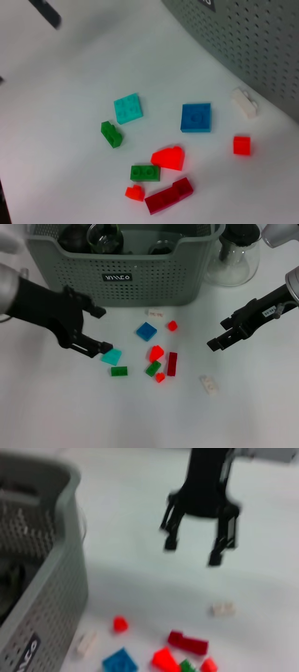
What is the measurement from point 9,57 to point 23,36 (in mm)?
45

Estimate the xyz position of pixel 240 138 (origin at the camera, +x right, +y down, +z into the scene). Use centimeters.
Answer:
(8.9, 2.6, 28.6)

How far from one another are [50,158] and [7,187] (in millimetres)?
68

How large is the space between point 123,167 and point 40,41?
0.939 ft

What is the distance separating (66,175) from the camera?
349 millimetres

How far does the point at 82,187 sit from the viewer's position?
0.34 meters

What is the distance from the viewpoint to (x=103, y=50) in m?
0.42

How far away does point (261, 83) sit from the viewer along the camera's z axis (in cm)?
27.9

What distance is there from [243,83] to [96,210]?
0.714 ft

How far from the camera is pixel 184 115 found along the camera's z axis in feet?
1.05

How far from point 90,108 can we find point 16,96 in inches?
5.48

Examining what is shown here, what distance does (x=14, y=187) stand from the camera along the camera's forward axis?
1.206 ft

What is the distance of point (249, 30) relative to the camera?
23.1 centimetres

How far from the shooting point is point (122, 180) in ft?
1.06

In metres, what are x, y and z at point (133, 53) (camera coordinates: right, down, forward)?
(-0.027, -0.084, 0.400)

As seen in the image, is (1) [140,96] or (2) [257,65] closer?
(2) [257,65]

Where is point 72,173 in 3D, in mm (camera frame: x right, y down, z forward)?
(-98, 74, 348)

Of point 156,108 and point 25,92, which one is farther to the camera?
point 25,92

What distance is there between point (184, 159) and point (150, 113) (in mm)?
74

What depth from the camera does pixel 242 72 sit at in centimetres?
29.6

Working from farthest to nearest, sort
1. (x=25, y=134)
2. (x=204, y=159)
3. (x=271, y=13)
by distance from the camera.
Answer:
1. (x=25, y=134)
2. (x=204, y=159)
3. (x=271, y=13)

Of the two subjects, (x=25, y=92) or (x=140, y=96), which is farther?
(x=25, y=92)

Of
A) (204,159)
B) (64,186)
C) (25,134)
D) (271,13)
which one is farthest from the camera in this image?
(25,134)
